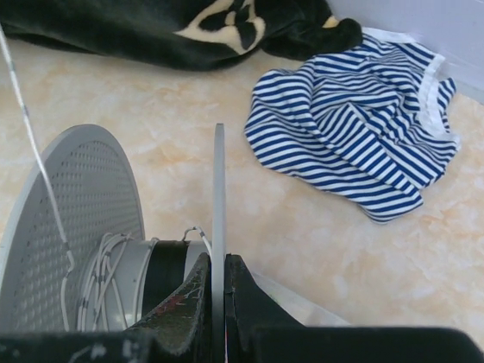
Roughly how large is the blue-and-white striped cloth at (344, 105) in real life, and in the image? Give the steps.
Real span ~ 22.0 cm
Edge pixels: (274, 70), (451, 158)
Span in pixels = sqrt((451 - 274)**2 + (158 - 70)**2) = 198 px
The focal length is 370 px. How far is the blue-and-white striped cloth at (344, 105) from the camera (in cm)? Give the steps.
Distance from the camera = focal length * real span / span in pixels = 370 * 22.0 / 198 = 41.1 cm
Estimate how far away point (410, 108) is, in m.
0.416
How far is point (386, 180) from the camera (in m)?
0.387
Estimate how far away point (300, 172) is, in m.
0.407
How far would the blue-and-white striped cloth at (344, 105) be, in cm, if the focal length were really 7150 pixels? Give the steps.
Distance from the camera = focal length * real span / span in pixels = 7150 * 22.0 / 198 = 794.4 cm
